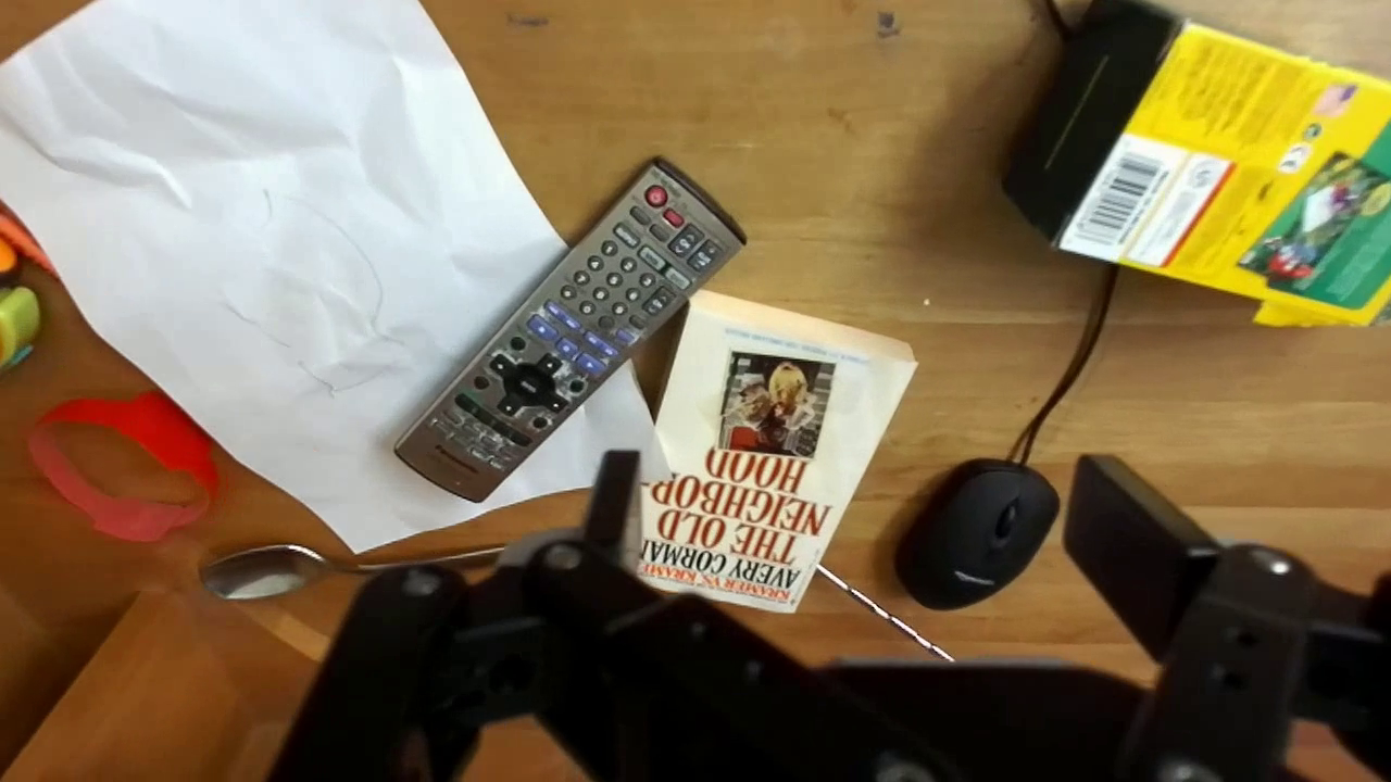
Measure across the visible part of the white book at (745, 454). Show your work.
Physical size: about 10.5 cm
Edges: (655, 426), (856, 489)
Size in pixels = sqrt((856 - 655)^2 + (489 - 426)^2) = 211 px
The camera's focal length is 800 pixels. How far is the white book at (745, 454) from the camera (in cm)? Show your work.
Distance = focal length * physical size / size in pixels = 800 * 10.5 / 211 = 39.8 cm
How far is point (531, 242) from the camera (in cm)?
33.6
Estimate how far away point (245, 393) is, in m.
0.385
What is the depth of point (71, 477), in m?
0.427
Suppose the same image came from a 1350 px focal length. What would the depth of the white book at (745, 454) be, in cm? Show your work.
Distance = focal length * physical size / size in pixels = 1350 * 10.5 / 211 = 67.2 cm
